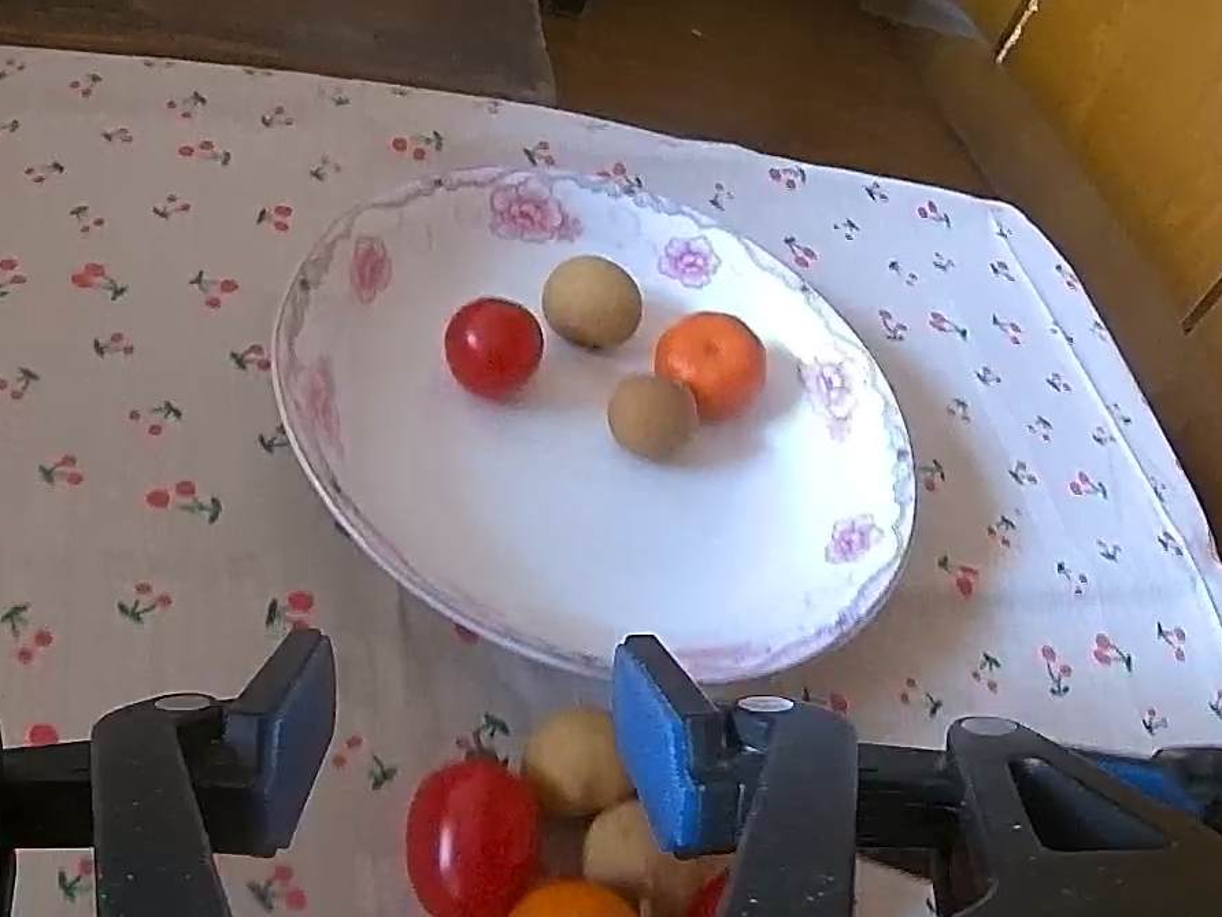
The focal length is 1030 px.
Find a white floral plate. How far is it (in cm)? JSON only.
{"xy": [754, 548], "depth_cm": 28.6}
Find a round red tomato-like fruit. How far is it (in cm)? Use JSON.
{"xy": [495, 344], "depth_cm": 28.9}
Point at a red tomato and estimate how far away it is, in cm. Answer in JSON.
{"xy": [471, 814], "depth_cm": 19.9}
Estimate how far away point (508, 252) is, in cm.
33.4
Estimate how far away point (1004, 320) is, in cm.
40.6
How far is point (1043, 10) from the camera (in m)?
0.931
